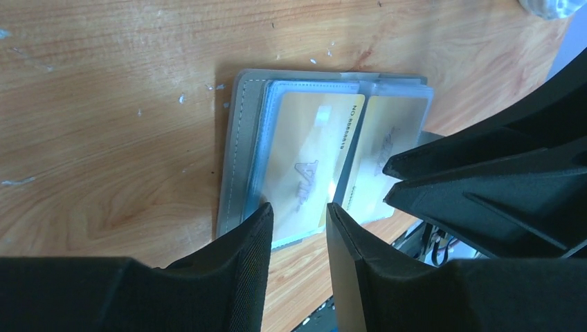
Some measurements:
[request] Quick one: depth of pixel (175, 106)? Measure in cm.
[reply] about 10.6 cm
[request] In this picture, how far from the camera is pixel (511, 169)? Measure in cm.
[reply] about 13.1 cm
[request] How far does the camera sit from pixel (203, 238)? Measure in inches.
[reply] about 5.5 in
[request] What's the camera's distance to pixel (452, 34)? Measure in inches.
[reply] about 8.7 in
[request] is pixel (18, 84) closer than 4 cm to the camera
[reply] no
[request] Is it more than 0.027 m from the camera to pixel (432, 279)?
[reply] yes
